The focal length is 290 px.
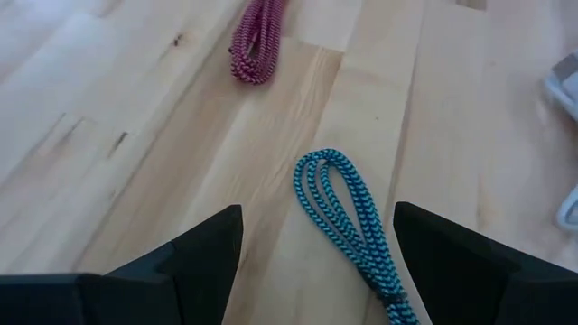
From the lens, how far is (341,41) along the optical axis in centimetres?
19.0

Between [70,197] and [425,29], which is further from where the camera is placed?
[425,29]

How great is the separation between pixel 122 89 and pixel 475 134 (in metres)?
0.20

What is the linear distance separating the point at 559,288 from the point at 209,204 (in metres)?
0.12

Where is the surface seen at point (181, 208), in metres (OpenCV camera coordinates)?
(-0.051, 0.020, 0.135)

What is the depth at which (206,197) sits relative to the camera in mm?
138

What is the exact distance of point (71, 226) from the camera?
129mm

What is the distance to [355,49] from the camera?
0.615ft

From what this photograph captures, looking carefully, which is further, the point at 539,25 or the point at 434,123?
the point at 539,25

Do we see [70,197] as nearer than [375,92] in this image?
Yes

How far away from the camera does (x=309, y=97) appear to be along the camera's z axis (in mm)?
168

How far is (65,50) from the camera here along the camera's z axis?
0.582ft

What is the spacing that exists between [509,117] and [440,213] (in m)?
0.08

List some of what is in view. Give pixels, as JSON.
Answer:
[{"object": "teal cable", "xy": [348, 217]}]

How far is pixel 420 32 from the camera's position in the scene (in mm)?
198

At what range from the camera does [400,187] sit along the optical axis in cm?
14.5

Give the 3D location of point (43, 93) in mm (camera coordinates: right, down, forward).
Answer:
(-139, -40, 162)

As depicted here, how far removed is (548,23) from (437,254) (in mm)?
229
